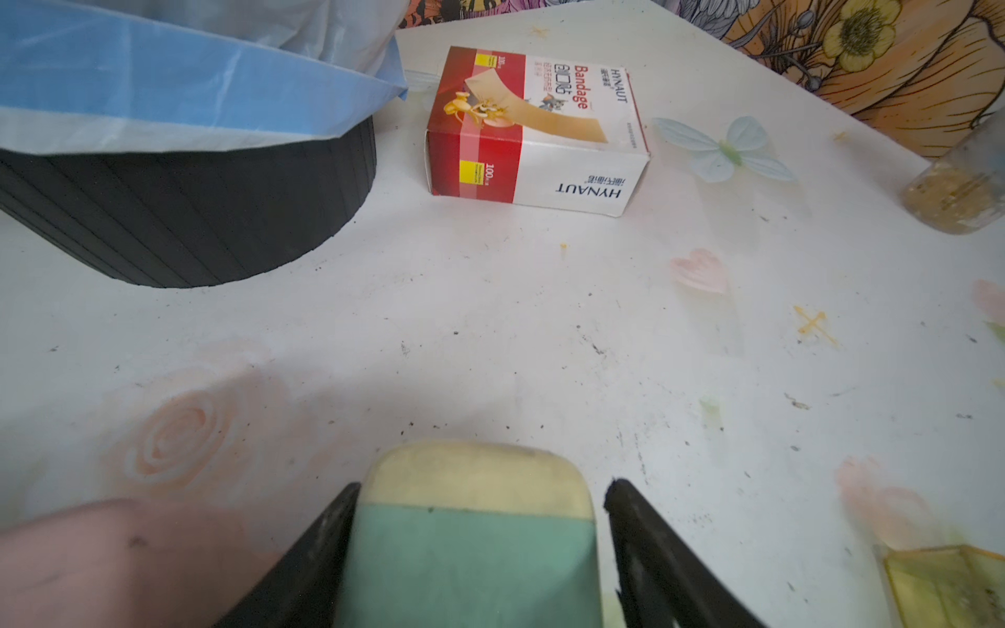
Query: Give your best guess for how wide the bandage box is.
(A) 308 mm
(B) 200 mm
(C) 130 mm
(D) 474 mm
Result: (C) 130 mm
Query: Estimate depth: the bandage box.
(A) 105 mm
(B) 214 mm
Result: (B) 214 mm
